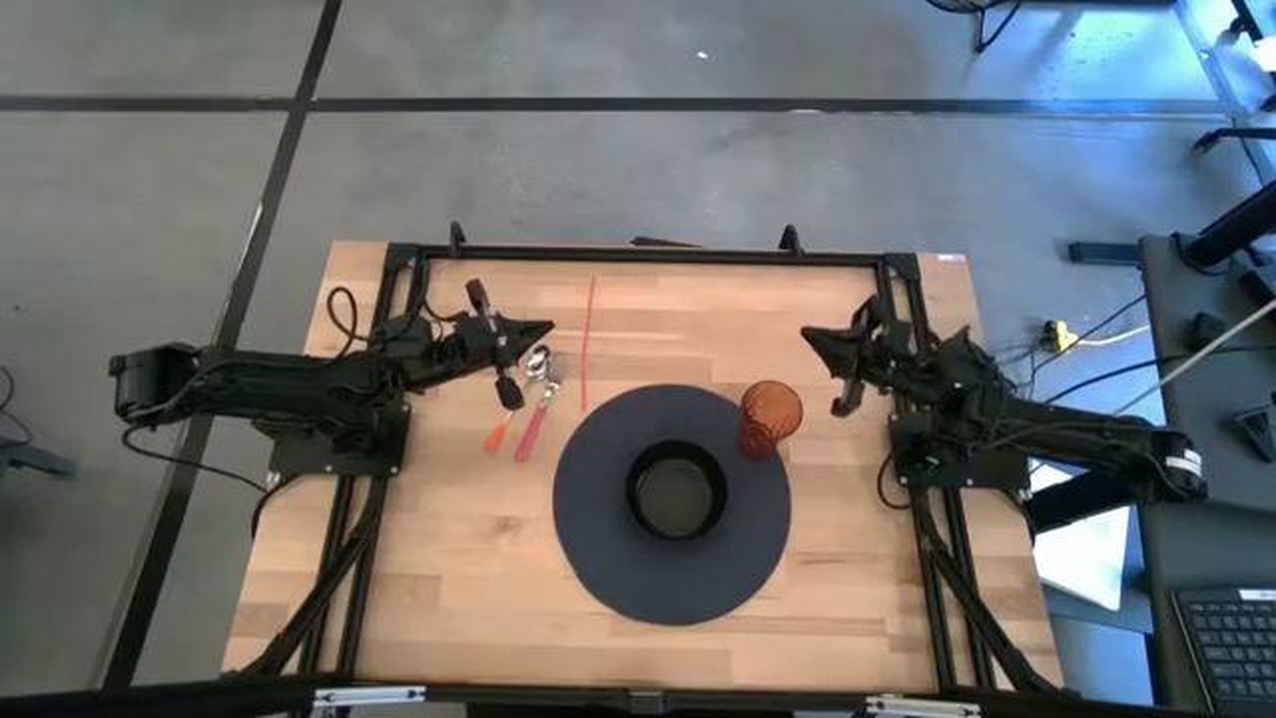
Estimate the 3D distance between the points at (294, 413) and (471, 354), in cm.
27.2
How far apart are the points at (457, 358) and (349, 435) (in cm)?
22.2
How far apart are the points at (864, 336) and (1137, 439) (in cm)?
34.3
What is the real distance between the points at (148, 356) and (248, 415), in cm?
13.5
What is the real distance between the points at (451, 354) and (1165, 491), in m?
0.931
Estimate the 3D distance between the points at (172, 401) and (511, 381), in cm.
38.0
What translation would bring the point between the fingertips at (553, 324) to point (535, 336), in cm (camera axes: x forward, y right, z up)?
-1.5, -2.3, -1.7
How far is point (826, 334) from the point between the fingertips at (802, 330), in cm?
3.3
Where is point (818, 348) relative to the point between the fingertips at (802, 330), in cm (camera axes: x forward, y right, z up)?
-0.2, 2.2, -2.5
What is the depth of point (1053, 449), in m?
0.862
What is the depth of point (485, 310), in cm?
88.8
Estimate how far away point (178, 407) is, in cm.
72.2
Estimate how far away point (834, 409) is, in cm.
84.3
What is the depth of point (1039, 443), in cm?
87.3
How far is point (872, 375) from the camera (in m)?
0.861
